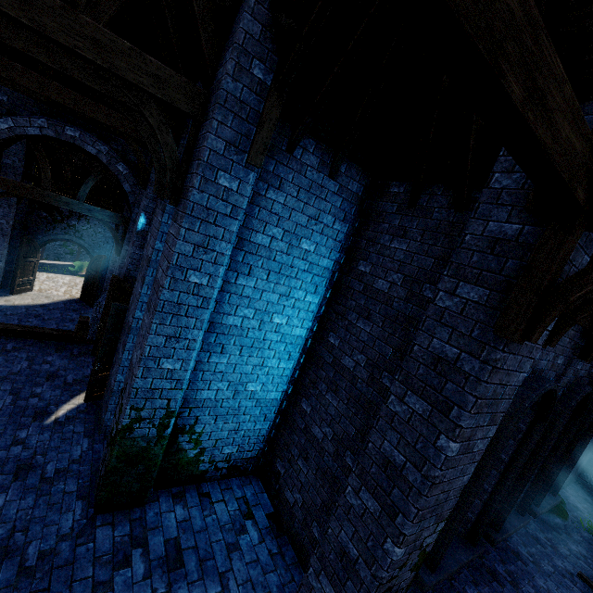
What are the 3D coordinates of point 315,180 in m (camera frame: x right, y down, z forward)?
(0.34, -2.07, 5.27)

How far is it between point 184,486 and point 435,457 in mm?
5165

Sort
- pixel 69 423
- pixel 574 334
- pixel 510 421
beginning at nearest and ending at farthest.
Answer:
pixel 510 421 → pixel 574 334 → pixel 69 423

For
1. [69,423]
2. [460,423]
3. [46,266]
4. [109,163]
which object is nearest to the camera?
[460,423]

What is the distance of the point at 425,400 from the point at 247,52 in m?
5.02

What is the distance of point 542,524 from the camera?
9.34 metres

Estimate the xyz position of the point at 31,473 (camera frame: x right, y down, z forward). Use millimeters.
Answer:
(-4698, 3151, 5266)

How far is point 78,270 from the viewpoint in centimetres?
2398

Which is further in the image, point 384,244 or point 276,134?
point 384,244

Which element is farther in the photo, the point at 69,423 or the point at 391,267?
the point at 69,423

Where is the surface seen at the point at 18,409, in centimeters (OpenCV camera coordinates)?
(-601, 244, 642)

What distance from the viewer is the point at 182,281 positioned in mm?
4418

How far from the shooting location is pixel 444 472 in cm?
348

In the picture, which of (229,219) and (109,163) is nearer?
(229,219)

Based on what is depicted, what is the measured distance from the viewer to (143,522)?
17.1ft

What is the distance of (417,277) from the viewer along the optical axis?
473 cm

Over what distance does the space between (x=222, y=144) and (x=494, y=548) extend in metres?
11.1

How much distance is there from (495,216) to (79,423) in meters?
8.72

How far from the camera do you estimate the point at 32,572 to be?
160 inches

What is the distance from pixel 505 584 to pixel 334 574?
5.46 m

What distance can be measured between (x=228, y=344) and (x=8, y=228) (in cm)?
1617

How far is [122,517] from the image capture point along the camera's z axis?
5145 millimetres

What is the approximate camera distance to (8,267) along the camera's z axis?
17.0 m
